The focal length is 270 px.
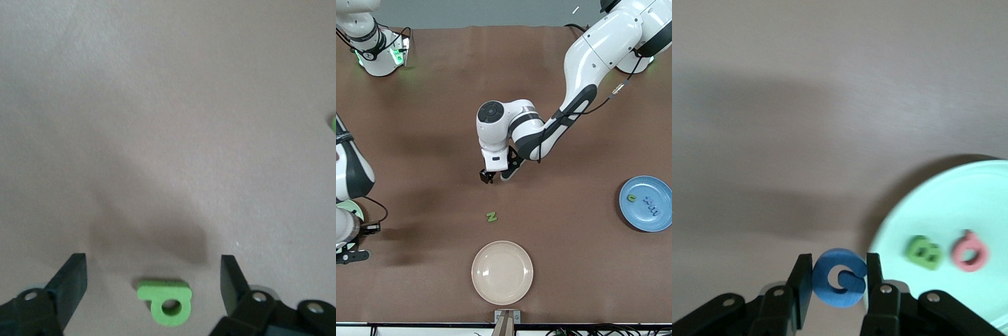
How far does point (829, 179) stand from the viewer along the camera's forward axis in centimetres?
22.3

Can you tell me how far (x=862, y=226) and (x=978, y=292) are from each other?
132 millimetres

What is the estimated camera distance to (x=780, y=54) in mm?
202

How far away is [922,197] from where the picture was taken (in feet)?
0.725

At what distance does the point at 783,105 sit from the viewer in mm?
210

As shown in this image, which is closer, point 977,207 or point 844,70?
point 844,70

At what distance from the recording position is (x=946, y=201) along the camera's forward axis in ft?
0.742

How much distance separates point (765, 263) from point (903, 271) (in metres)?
0.121

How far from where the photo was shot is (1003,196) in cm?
22.8

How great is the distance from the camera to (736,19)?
0.643 feet

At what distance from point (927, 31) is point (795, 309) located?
0.205m

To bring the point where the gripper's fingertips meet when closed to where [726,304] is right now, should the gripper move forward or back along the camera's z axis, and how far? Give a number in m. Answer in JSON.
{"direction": "back", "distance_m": 0.056}

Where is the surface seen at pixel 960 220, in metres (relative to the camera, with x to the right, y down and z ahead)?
(0.106, 0.046, 0.232)

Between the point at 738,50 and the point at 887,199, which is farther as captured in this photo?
the point at 887,199

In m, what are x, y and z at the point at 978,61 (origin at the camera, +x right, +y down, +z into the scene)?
(0.110, -0.085, 0.209)

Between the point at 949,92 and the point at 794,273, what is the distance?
176 millimetres

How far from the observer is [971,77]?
0.693 feet

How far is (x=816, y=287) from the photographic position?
0.147 m

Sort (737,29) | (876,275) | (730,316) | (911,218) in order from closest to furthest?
(730,316) < (876,275) < (737,29) < (911,218)

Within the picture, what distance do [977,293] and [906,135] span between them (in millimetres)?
166

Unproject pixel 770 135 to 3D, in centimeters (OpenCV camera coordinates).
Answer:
(-5.4, -2.5, 21.4)

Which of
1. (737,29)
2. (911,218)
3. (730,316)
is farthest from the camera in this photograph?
(911,218)

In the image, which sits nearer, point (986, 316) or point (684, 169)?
point (684, 169)

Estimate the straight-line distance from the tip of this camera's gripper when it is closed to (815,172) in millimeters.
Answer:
83

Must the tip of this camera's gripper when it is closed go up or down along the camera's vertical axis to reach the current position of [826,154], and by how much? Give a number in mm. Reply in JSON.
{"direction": "up", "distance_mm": 71}

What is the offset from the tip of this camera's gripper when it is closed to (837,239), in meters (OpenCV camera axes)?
(-0.002, 0.001, 0.070)

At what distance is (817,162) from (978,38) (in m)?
0.160
